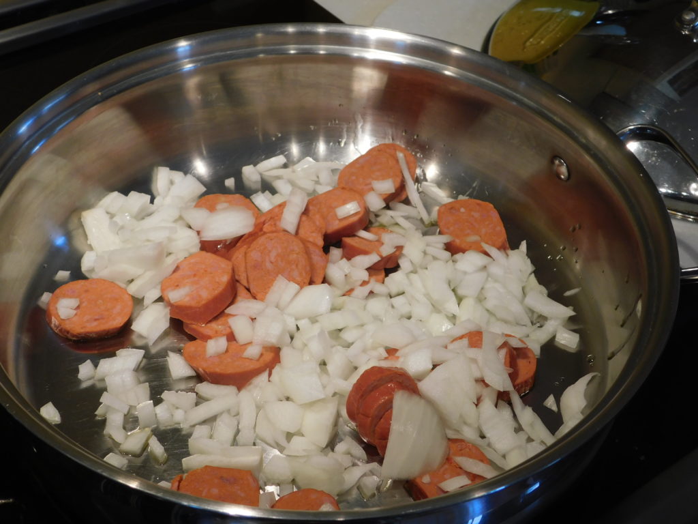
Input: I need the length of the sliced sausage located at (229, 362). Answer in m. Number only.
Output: 0.038
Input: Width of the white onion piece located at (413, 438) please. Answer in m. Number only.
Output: 0.022
